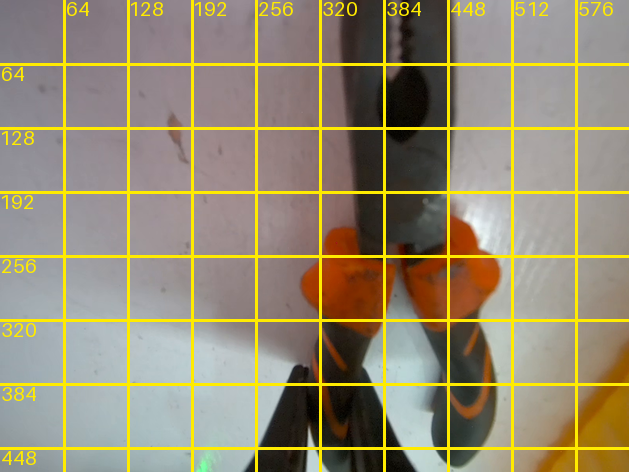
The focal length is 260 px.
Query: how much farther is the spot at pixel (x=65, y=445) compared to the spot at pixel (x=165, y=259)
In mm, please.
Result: 77 mm.
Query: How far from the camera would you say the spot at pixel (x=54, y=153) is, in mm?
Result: 71 mm.
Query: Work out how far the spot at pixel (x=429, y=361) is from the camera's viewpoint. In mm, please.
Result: 95 mm.
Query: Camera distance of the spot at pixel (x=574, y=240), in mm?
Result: 65 mm.
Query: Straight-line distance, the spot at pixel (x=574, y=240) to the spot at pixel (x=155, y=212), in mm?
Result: 113 mm.
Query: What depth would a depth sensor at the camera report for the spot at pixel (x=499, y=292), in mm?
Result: 76 mm.
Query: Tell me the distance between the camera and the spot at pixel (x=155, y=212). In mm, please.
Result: 76 mm.
